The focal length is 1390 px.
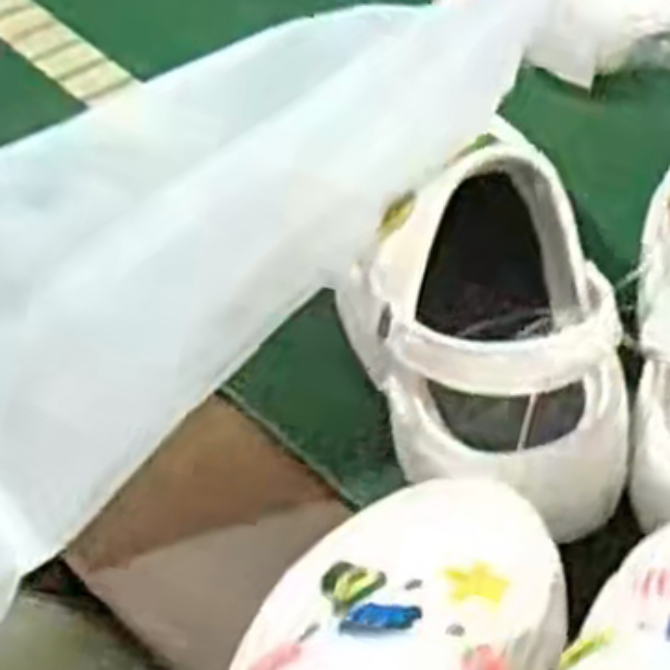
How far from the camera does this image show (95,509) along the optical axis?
1.996ft

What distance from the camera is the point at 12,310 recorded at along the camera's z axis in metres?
0.692

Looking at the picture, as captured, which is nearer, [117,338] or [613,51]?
[117,338]

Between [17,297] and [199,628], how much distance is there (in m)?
0.191

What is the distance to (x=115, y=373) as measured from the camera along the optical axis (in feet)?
2.103

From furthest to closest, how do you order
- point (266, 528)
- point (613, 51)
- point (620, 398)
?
1. point (613, 51)
2. point (266, 528)
3. point (620, 398)

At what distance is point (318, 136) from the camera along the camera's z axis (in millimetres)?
687

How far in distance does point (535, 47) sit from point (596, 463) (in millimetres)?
211

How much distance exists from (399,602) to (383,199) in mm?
231

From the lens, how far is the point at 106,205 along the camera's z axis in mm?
727

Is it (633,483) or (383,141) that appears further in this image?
(383,141)

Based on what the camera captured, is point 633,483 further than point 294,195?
No

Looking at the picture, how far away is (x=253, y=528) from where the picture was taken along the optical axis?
24.77 inches

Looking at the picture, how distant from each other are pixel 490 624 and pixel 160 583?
0.208m

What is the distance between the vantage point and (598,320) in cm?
55.2

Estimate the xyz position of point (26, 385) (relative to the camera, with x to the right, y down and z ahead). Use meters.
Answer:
(-0.141, 0.024, 0.652)

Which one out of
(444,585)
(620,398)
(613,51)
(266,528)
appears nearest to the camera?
(444,585)

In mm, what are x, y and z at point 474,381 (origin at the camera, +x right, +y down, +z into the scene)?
(56, 19, 554)

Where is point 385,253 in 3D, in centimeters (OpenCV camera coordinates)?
(2.2, -3.5, 61.6)

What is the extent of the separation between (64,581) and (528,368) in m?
0.221

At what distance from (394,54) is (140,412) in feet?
0.698

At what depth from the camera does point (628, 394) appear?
56.9 centimetres

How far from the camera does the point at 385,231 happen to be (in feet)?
2.079
